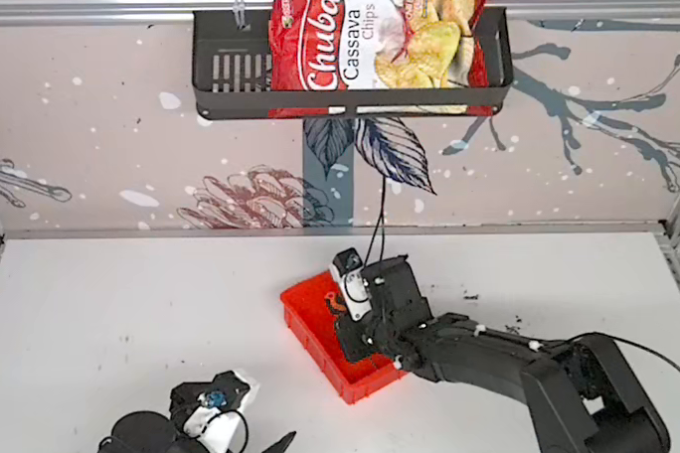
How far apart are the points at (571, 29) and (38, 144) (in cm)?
80.9
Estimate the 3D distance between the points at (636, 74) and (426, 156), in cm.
32.6
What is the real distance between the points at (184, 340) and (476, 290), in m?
0.47
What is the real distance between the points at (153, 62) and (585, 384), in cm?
71.4
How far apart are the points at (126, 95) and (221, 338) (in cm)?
39.0
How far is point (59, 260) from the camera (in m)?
1.24
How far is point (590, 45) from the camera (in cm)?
102.2
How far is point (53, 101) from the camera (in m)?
1.08
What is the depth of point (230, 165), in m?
1.18
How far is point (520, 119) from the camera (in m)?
1.12
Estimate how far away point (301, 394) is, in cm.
104.1
